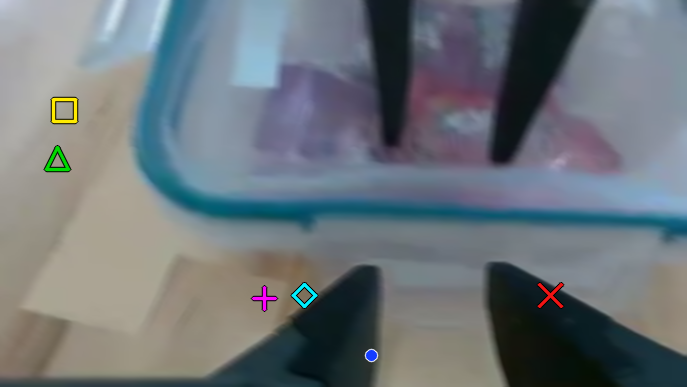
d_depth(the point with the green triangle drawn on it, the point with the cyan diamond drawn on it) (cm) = 3.2
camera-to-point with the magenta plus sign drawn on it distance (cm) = 17.3
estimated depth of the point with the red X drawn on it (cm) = 8.1
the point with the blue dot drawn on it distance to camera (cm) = 8.9
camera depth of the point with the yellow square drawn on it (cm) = 21.8
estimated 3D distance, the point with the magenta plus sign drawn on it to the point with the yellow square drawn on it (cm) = 12.6
